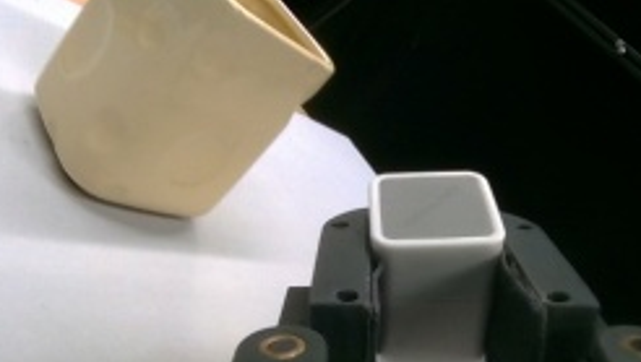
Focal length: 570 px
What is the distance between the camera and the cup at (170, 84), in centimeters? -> 23.2 centimeters
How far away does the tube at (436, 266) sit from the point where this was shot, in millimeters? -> 88 millimeters
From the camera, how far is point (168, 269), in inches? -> 10.2 inches
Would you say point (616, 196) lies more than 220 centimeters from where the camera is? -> no
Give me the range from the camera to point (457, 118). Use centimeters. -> 144.6 centimeters
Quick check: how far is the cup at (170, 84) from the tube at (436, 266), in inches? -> 6.7 inches
